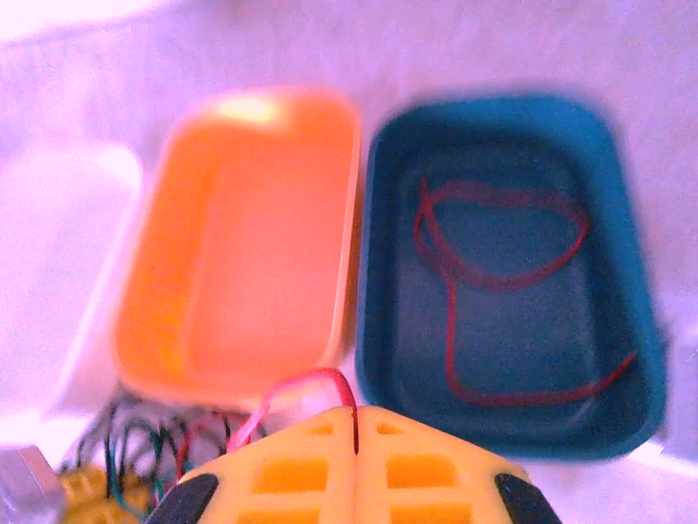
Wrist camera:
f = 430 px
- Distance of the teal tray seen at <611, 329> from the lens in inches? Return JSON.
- {"result_in": 10.6}
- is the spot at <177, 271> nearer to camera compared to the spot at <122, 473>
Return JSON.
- {"result": false}
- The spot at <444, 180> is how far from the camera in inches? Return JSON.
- {"result_in": 14.1}
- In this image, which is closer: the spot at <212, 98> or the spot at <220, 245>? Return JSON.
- {"result": "spot at <220, 245>"}
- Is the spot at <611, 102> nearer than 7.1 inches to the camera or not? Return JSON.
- {"result": false}
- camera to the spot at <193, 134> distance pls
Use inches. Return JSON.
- {"result_in": 14.5}
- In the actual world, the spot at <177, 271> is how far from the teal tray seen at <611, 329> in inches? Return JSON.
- {"result_in": 12.6}
